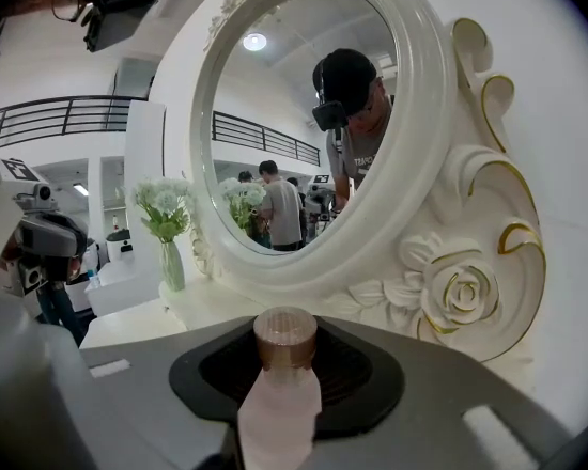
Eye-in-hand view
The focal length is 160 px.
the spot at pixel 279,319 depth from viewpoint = 9.1 cm
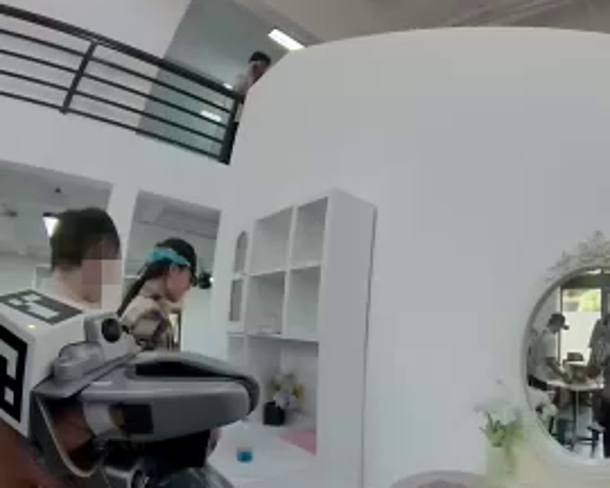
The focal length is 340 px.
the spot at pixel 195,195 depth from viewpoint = 379.7 cm
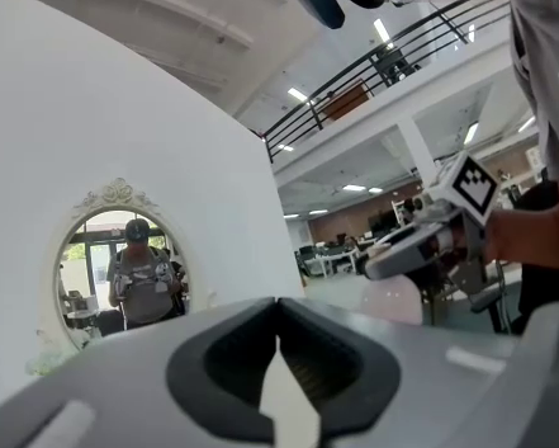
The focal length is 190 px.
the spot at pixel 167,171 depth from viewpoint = 76.6 cm
